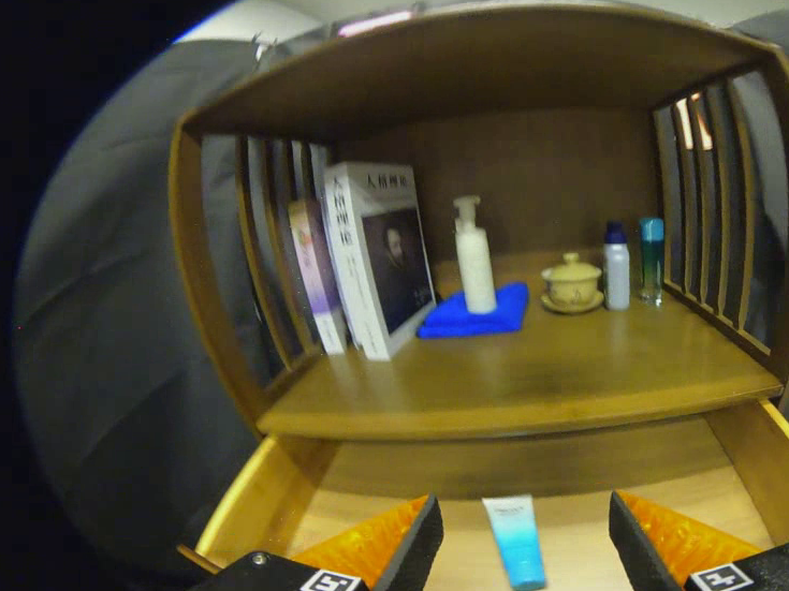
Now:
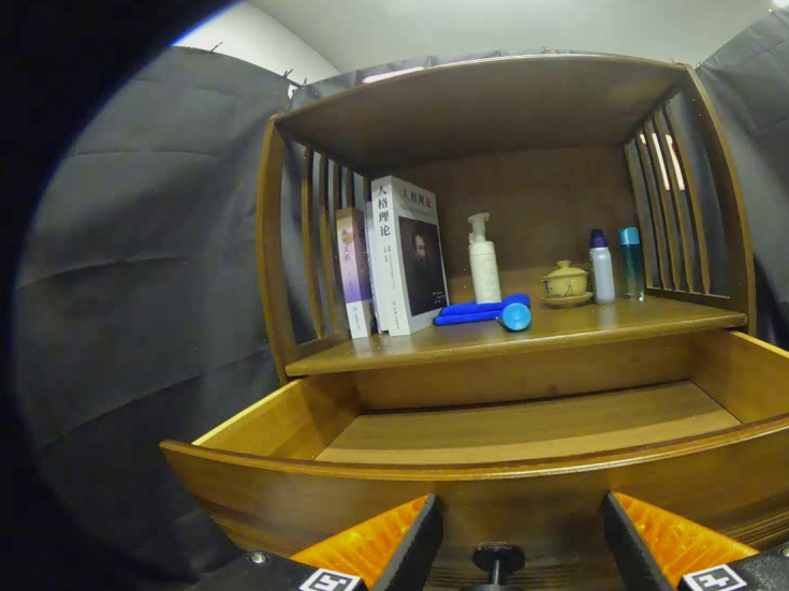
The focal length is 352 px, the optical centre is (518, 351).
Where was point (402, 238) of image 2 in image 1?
[368, 243]
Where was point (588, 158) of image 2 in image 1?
[607, 120]
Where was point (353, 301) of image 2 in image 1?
[322, 314]
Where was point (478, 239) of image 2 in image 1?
[466, 228]
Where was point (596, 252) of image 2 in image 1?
[611, 250]
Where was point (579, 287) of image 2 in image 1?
[588, 294]
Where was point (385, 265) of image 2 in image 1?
[352, 280]
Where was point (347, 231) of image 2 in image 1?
[303, 230]
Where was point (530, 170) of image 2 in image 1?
[534, 132]
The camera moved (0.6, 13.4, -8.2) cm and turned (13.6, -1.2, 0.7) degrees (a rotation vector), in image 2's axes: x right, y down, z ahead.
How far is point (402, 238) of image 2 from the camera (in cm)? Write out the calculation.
Match in image 1: (368, 243)
Lens distortion: too large to triangulate
Depth by eye ≈ 45.9 cm
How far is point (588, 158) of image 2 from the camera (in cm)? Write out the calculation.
Match in image 1: (607, 120)
Lens distortion: too large to triangulate
Depth by eye ≈ 59.3 cm
